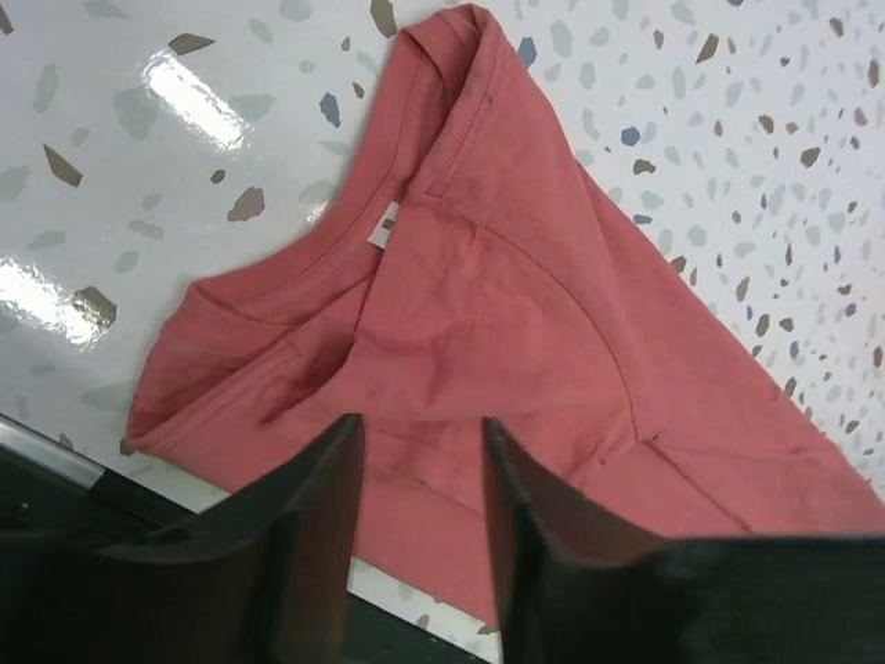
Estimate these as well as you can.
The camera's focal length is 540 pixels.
What is the Euclidean distance from the gripper fingertips to the t-shirt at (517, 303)? (Unit: inches) Number only. 7.4
Relative to the hand, does the small white label fall on the left or right? left
The small white label: still ahead of the fingertips after they advance 9.7 inches in the direction they face? Answer yes or no. No.
